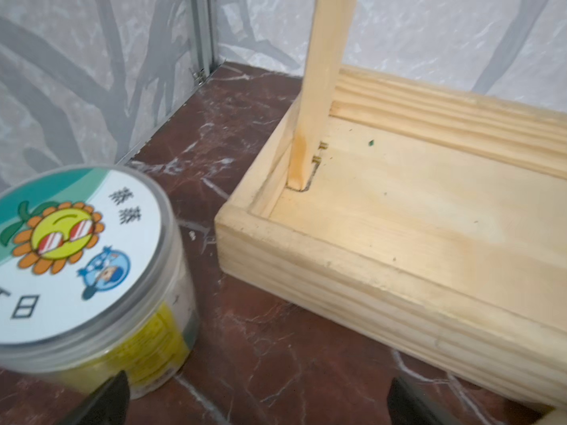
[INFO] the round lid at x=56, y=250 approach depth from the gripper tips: 1in
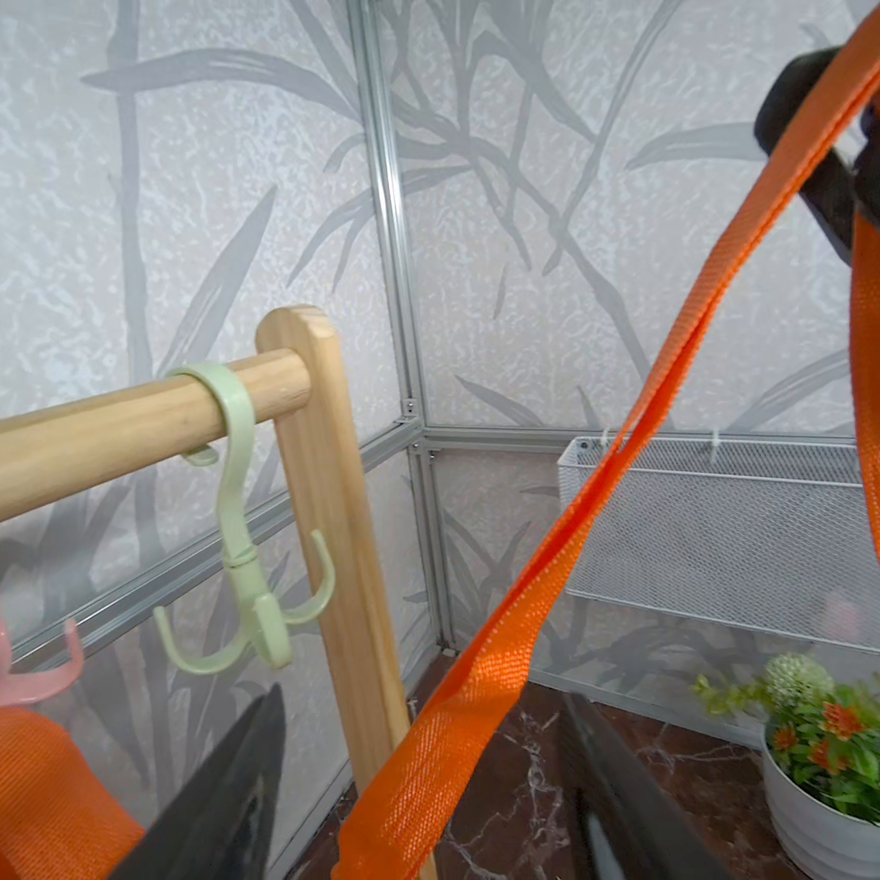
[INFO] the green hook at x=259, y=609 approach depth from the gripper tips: 4in
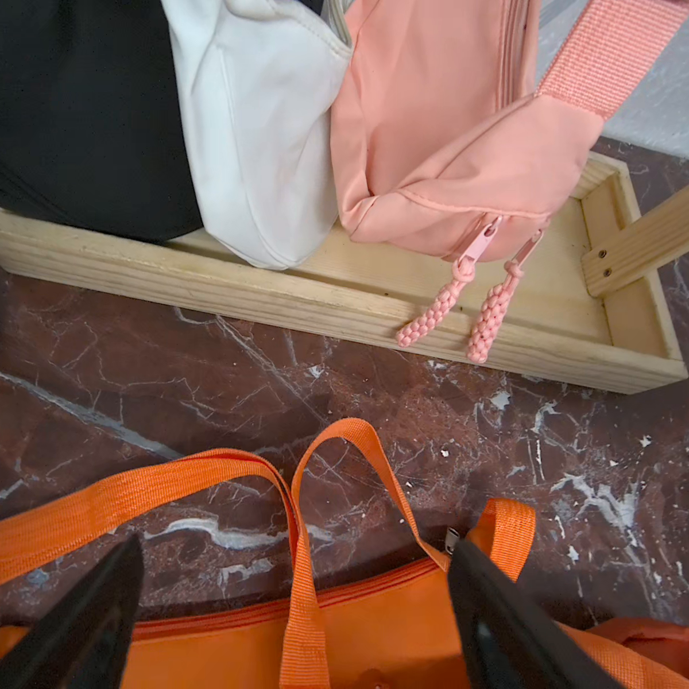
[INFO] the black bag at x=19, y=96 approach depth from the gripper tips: 7in
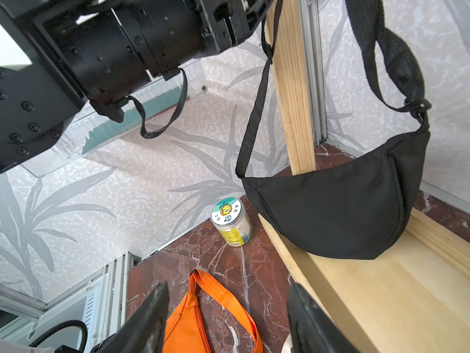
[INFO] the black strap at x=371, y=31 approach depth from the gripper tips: 6in
